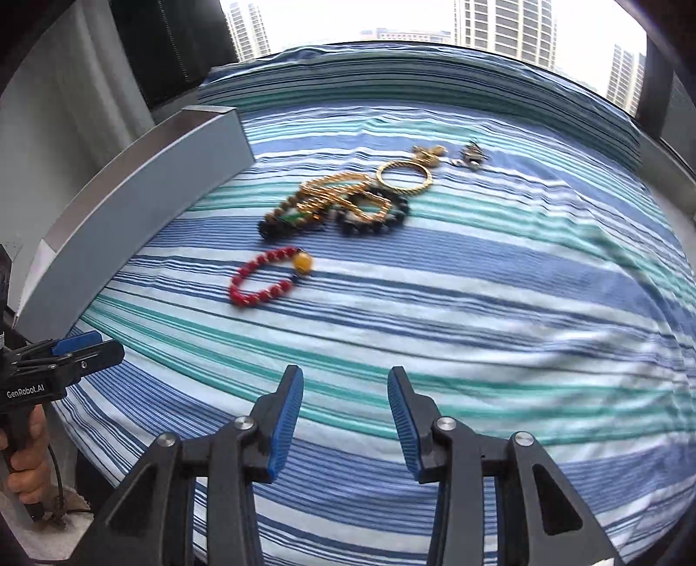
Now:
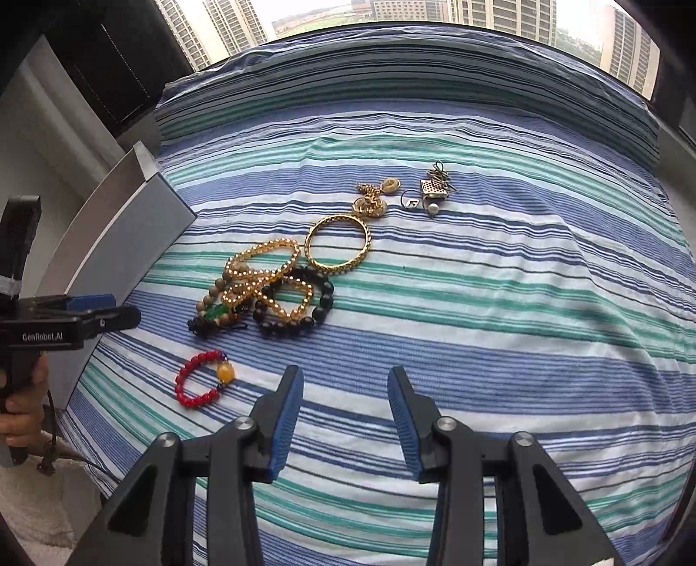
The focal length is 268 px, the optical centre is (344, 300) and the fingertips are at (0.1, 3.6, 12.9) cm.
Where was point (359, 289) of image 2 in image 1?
[428, 205]
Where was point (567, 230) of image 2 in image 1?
[572, 190]
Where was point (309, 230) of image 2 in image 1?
[376, 169]
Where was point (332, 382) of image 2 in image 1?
[419, 266]
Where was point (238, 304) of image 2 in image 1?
[319, 208]
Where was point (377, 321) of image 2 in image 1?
[448, 225]
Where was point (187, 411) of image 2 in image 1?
[242, 312]
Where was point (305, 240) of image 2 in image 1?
[375, 174]
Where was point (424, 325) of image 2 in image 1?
[485, 231]
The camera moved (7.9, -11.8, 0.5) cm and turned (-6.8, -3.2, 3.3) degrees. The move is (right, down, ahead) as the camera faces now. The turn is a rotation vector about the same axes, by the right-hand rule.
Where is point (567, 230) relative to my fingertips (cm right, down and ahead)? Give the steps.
Same point in image 1: (572, 190)
Lens distortion: too large to triangulate
Estimated depth ≈ 19.3 cm
Right of the camera ≈ 22.5 cm
Down from the camera ≈ -7.1 cm
From the fingertips = (right, down, depth) − fingertips = (22.5, -7.1, 19.3) − (0.1, 3.6, 12.9) = (22.4, -10.7, 6.4) cm
Between the fingers? no
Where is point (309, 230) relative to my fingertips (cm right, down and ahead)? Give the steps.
Same point in image 1: (376, 169)
Lens distortion: too large to triangulate
Estimated depth ≈ 26.0 cm
Right of the camera ≈ -3.6 cm
Down from the camera ≈ -7.1 cm
From the fingertips = (right, down, depth) − fingertips = (-3.6, -7.1, 26.0) − (0.1, 3.6, 12.9) = (-3.7, -10.7, 13.1) cm
Between the fingers? no
